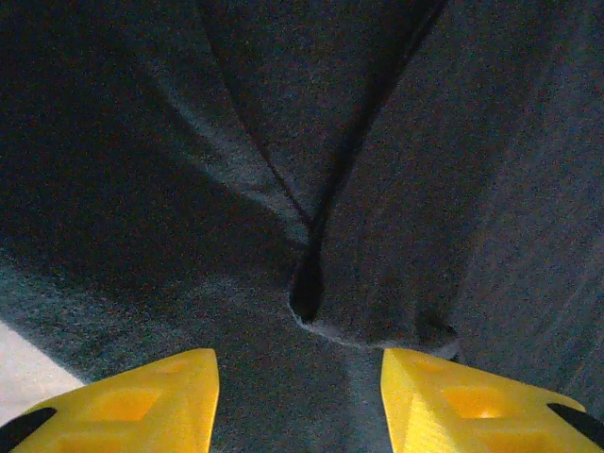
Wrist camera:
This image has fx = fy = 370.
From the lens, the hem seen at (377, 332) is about 14.9 cm away.
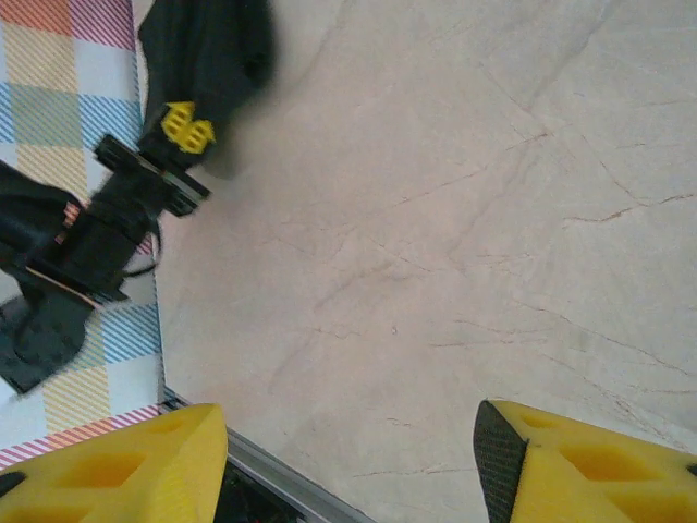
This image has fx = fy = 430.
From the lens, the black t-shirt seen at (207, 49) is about 39.5 cm away.
